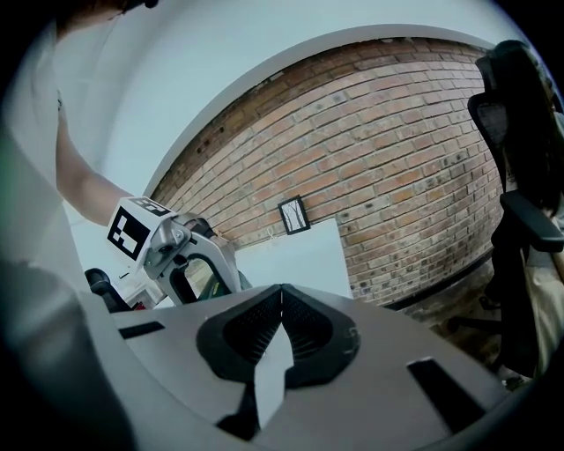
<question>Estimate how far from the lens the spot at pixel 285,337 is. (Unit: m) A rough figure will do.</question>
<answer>roughly 0.16 meters</answer>
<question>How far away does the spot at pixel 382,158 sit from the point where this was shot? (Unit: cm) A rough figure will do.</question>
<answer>roughly 44 centimeters</answer>
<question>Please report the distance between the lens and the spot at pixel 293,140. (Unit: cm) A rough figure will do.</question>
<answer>roughly 52 centimeters</answer>
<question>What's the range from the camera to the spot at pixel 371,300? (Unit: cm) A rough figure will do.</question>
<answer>roughly 64 centimeters</answer>
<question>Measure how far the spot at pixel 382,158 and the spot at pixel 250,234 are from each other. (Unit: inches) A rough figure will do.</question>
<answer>roughly 29 inches</answer>
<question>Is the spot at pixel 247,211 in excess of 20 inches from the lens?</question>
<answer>yes</answer>
